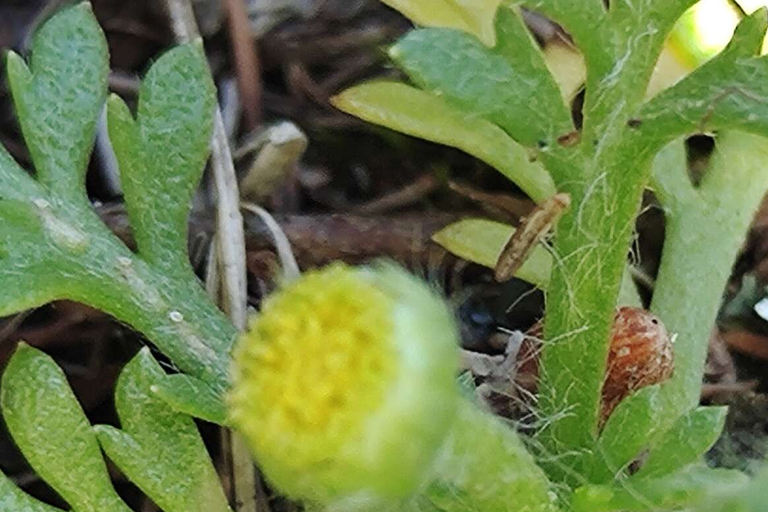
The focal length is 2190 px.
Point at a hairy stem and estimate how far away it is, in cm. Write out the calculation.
Location: (705, 248)
Endpoints: (661, 426), (732, 132)
Size in the image = √((732 - 661)² + (426 - 132)²) = 302 px
Physical size ≈ 1.5 cm
Distance = focal length · physical size / size in the image = 2190 · 1.5 / 302 = 10.9 cm
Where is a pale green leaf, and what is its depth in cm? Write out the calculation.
Location: (444, 129)
Endpoints: (339, 92), (552, 181)
Size in the image = √((552 - 339)² + (181 - 92)²) = 231 px
Physical size ≈ 1.2 cm
Distance = focal length · physical size / size in the image = 2190 · 1.2 / 231 = 11.4 cm
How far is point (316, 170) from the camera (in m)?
0.121
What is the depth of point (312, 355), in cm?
8.2
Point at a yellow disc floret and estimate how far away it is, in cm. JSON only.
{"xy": [347, 385], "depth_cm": 8.1}
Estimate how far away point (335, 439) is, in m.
0.081
